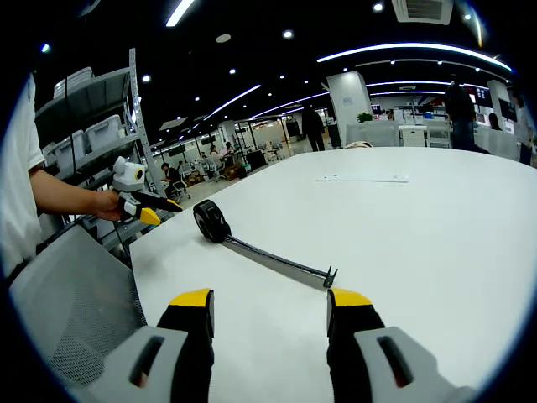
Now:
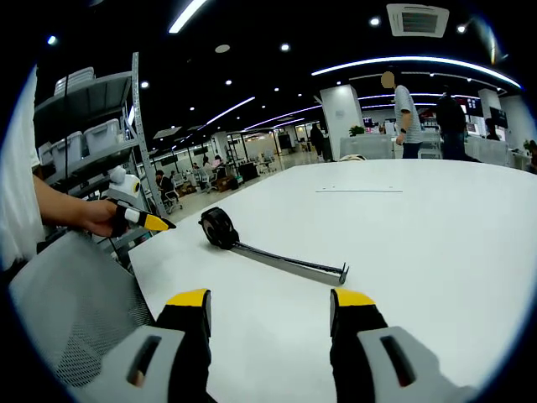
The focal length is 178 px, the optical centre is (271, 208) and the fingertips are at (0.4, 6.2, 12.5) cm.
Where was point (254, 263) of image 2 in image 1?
[242, 258]
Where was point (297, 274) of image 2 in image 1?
[281, 273]
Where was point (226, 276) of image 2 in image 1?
[218, 270]
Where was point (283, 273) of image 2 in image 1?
[267, 271]
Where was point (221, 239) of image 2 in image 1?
[212, 233]
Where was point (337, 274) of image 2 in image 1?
[322, 277]
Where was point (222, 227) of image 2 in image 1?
[212, 220]
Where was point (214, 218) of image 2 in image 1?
[204, 211]
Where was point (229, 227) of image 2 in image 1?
[220, 220]
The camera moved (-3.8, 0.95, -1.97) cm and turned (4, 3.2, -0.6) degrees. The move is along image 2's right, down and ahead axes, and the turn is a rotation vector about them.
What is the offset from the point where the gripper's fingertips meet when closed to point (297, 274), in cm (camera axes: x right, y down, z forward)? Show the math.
In image 1: (281, 273)
Lens distortion: small
With the camera's turn undone = (281, 273) rotated by (-4, -3.2, 0.6) degrees = (270, 287)
Disparity in x = 270 - 297 = -27 px
Pixels from centre = 270 - 271 = -1 px
Depth = (focal length * move right - pixels from centre * move ahead) / disparity = (178 * (-3.8) - (-1) * (-1.97)) / (-27) = (-676.4 - 1.97) / (-27) = -678.37 / (-27) = 25.1 cm
Right of the camera ≈ 3.9 cm
Down from the camera ≈ 9.9 cm
From the fingertips = (right, down, depth) - fingertips = (3.9, 9.9, 25.1) - (0.4, 6.2, 12.5) = (3.5, 3.7, 12.6) cm
Is that point where the fingertips would close? no
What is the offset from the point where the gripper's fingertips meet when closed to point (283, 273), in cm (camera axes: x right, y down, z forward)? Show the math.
In image 1: (267, 271)
Lens distortion: small
With the camera's turn undone = (267, 271) rotated by (-4, -3.2, 0.6) degrees = (256, 285)
Disparity in x = 256 - 283 = -27 px
Pixels from centre = 256 - 271 = -15 px
Depth = (focal length * move right - pixels from centre * move ahead) / disparity = (178 * (-3.8) - (-15) * (-1.97)) / (-27) = (-676.4 - 29.55) / (-27) = -705.95 / (-27) = 26.1 cm
Right of the camera ≈ 1.9 cm
Down from the camera ≈ 10.0 cm
From the fingertips = (right, down, depth) - fingertips = (1.9, 10.0, 26.1) - (0.4, 6.2, 12.5) = (1.5, 3.8, 13.6) cm
Is that point where the fingertips would close? no
